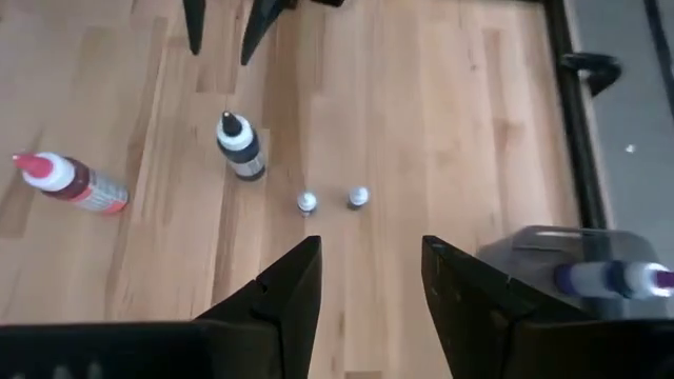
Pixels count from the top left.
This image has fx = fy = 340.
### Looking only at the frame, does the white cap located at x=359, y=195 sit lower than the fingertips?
No

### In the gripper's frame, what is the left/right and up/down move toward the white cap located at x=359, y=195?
0.6 cm to the right, then 6.4 cm down

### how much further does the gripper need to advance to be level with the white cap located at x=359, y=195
~21.1 cm

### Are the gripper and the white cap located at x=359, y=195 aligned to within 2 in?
No

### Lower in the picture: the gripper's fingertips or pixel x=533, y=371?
Pixel x=533, y=371

